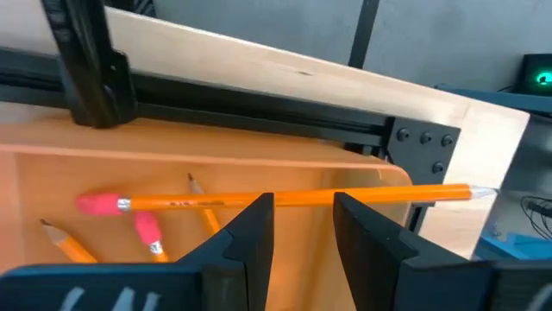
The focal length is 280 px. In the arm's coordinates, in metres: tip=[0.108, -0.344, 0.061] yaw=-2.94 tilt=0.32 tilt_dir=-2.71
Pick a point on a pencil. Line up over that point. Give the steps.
Pencil: at (285, 199)
Spot straight below the gripper: (263, 154)
Gap right in the image ≈ -0.002 m
Gap up in the image ≈ -0.007 m
Image right, in the arm's axes = (cos(yaw), sin(yaw)) = (cos(-2.94), sin(-2.94)) = (-0.980, -0.200)
Image up, in the arm's axes = (-sin(yaw), cos(yaw)) = (0.200, -0.980)
Move = gap right × image right + gap up × image up = -0.002 × (-0.980, -0.200) + (-0.007) × (0.200, -0.980) = (0.001, 0.007) m
New position = tip + move = (0.108, -0.344) + (0.001, 0.007) = (0.109, -0.337) m
Distance to move = √(0.001² + 0.007²) = 0.007 m
Lined up before the move (within 0.02 m)? 0.007 < 0.02, so yes
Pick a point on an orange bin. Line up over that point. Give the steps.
Orange bin: at (35, 187)
Spot straight below the gripper: (263, 154)
Gap right in the image ≈ -0.117 m
Gap up in the image ≈ -0.005 m
Image right, in the arm's axes = (cos(yaw), sin(yaw)) = (cos(-2.94), sin(-2.94)) = (-0.980, -0.200)
Image up, in the arm's axes = (-sin(yaw), cos(yaw)) = (0.200, -0.980)
Move = gap right × image right + gap up × image up = -0.117 × (-0.980, -0.200) + (-0.005) × (0.200, -0.980) = (0.114, 0.028) m
New position = tip + move = (0.108, -0.344) + (0.114, 0.028) = (0.222, -0.316) m
Distance to move = √(0.114² + 0.028²) = 0.117 m
Lined up before the move (within 0.02 m)? 0.117 ≥ 0.02, so no
